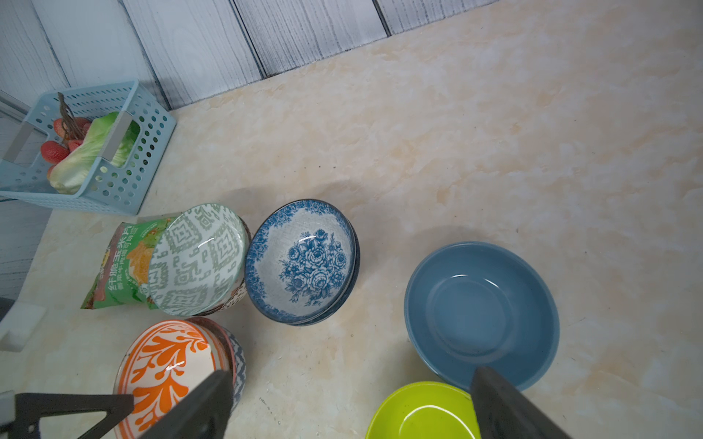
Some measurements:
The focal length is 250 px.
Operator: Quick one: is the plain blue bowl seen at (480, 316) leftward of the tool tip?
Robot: nope
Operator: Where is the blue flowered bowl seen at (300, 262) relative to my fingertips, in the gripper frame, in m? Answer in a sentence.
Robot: Shift 0.056 m to the left, 0.067 m down and 0.168 m forward.
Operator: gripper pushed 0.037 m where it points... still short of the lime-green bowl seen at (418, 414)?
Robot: yep
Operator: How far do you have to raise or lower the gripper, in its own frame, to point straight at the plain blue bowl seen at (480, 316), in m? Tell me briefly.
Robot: Move 0.085 m down.
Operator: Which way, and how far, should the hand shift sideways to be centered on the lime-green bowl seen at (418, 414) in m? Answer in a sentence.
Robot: I need to move sideways to line up with the lime-green bowl seen at (418, 414), and the move is 0.061 m to the right.
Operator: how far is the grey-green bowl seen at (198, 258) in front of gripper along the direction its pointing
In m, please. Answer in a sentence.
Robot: The fingertips would draw level with the grey-green bowl seen at (198, 258) after a forward move of 0.182 m.
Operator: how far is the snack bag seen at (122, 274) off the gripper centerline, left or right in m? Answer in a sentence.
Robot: Lining my fingers up with the snack bag seen at (122, 274) takes a sideways move of 0.302 m to the left.
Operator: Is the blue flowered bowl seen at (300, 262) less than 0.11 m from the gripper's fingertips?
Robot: nope
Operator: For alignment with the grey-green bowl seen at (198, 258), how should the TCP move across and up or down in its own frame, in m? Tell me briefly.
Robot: Go 0.180 m to the left and 0.071 m down.
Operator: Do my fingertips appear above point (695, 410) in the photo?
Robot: Yep.
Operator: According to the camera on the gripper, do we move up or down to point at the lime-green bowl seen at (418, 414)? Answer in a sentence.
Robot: To face the lime-green bowl seen at (418, 414) head-on, the arm should shift in its camera frame down.
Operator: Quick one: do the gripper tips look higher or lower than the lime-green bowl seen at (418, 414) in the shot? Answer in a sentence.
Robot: The gripper tips are higher in the shot.
